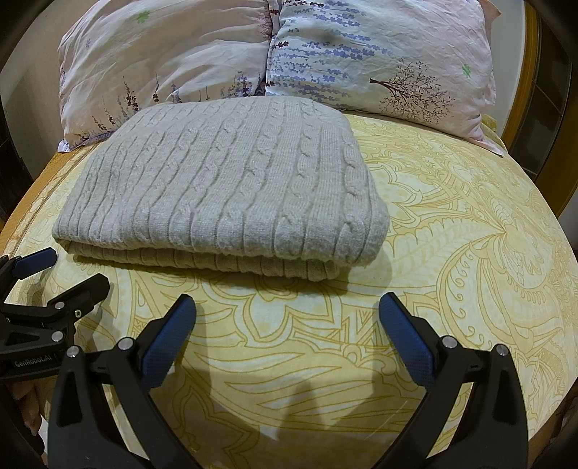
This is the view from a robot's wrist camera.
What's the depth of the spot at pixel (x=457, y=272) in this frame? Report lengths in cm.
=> 12.1 cm, roughly.
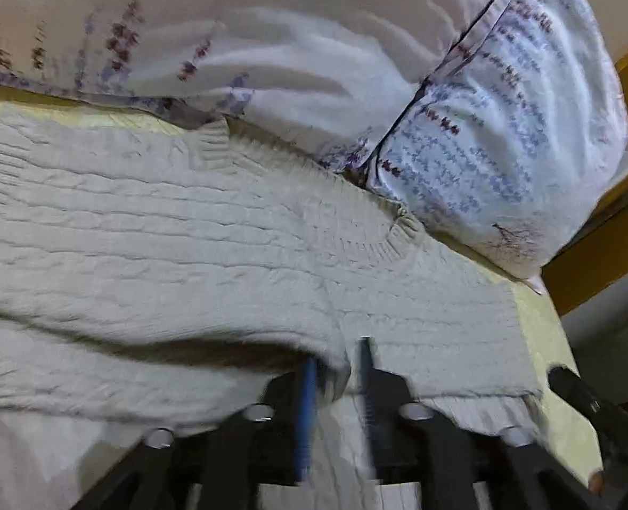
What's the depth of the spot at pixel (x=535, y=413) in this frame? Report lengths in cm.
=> 26.8 cm, roughly.
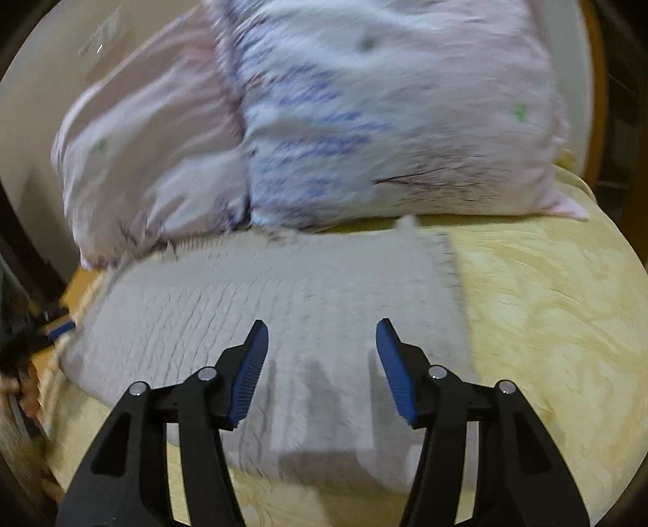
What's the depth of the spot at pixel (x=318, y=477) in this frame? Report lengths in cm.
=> 11.7 cm, roughly.
